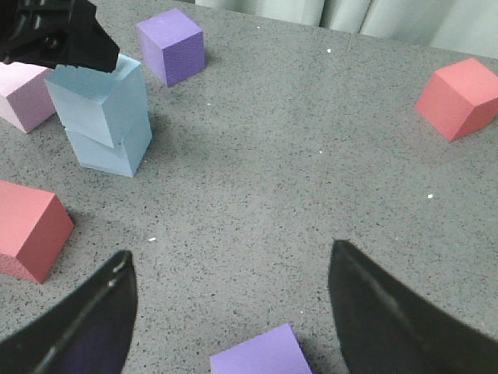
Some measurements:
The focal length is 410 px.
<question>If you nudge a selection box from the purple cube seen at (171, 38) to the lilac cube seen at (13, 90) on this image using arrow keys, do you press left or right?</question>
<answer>left</answer>
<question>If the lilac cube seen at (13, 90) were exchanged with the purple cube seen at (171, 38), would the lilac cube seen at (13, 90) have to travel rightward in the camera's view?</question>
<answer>yes</answer>
